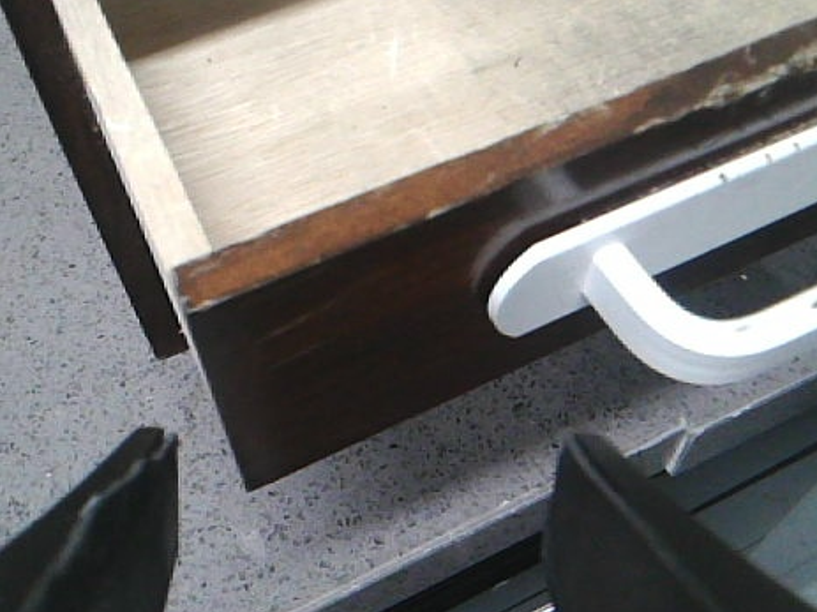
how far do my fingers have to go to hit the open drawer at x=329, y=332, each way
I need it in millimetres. left: 6, up: 3 and forward: 41
